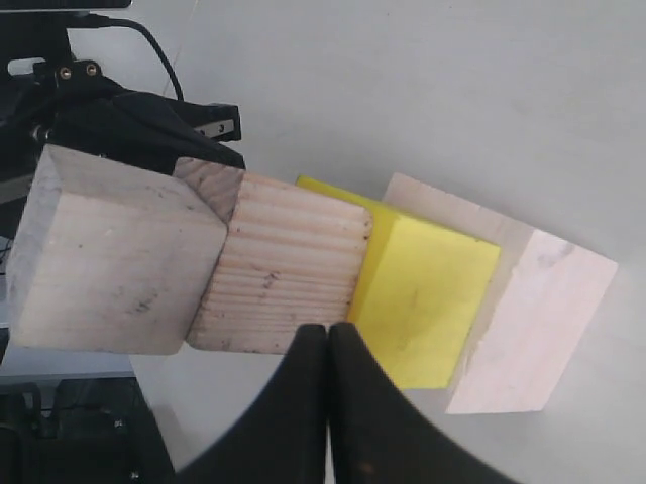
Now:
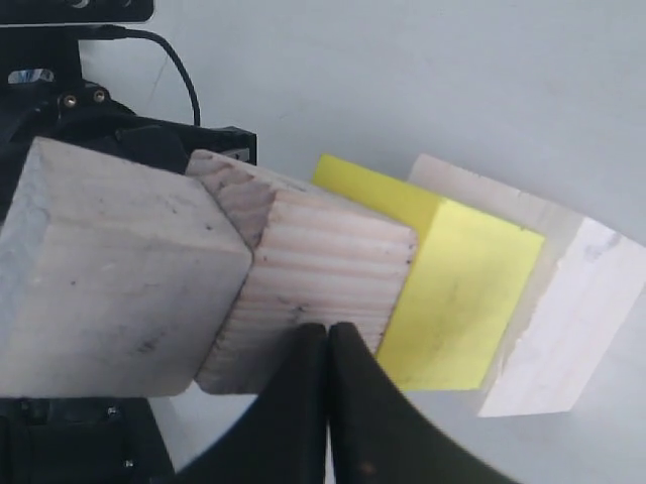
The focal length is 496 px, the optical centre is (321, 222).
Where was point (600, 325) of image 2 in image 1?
[562, 328]
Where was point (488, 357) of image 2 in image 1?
[453, 358]
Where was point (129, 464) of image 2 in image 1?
[135, 475]
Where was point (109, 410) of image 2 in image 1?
[116, 424]
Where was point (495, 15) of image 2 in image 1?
[470, 42]
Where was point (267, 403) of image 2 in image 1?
on the gripper
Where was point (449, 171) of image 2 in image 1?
[420, 189]
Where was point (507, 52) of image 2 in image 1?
[481, 77]
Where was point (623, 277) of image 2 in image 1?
[581, 284]
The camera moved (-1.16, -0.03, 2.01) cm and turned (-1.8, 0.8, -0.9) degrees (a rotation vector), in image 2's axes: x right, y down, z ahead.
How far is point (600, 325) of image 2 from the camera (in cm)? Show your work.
In image 1: (562, 328)
Lens distortion: small
With the camera's turn undone = (562, 328) rotated by (1.8, -0.8, 0.9) degrees = (550, 315)
Shift in x = 550 − 600 = -50 px
Pixels from centre = 550 − 321 = 229 px
Depth = (focal length × move right − pixels from centre × move ahead) / shift = (496 × (-1.16) − 229 × 2.01) / (-50) = (-575.36 − 460.29) / (-50) = -1035.65 / (-50) = 20.7 cm
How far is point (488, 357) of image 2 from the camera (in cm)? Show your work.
In image 1: (453, 358)
Lens distortion: small
With the camera's turn undone = (453, 358) rotated by (1.8, -0.8, 0.9) degrees = (443, 343)
Shift in x = 443 − 488 = -45 px
Pixels from centre = 443 − 321 = 122 px
Depth = (focal length × move right − pixels from centre × move ahead) / shift = (496 × (-1.16) − 122 × 2.01) / (-45) = (-575.36 − 245.22) / (-45) = -820.58 / (-45) = 18.2 cm
